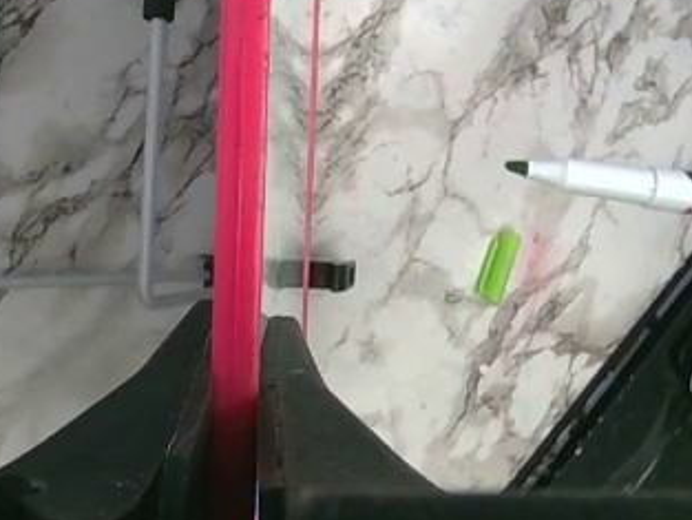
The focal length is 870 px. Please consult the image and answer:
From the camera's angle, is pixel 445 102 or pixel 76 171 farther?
pixel 445 102

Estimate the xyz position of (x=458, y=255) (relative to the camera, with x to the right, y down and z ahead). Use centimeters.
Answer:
(6.1, -0.3, 48.8)

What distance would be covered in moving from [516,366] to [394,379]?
0.09m

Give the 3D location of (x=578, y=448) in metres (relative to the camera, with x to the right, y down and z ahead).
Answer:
(0.146, 0.119, 0.569)

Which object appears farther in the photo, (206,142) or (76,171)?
(206,142)

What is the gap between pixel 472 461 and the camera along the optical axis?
0.52 meters

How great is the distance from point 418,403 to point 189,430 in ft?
1.33

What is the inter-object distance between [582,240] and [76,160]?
320 millimetres

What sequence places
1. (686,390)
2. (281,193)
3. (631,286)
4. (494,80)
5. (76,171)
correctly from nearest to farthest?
(76,171) → (281,193) → (494,80) → (631,286) → (686,390)

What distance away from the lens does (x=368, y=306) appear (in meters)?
0.46

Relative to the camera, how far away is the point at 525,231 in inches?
20.27

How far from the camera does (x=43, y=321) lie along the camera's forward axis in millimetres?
359

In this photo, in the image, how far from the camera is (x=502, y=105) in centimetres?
49.3

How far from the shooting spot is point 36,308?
357 mm

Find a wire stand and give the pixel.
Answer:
(71,82)

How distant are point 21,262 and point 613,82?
0.37 meters

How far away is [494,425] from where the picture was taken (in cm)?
52.2

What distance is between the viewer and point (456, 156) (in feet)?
1.57
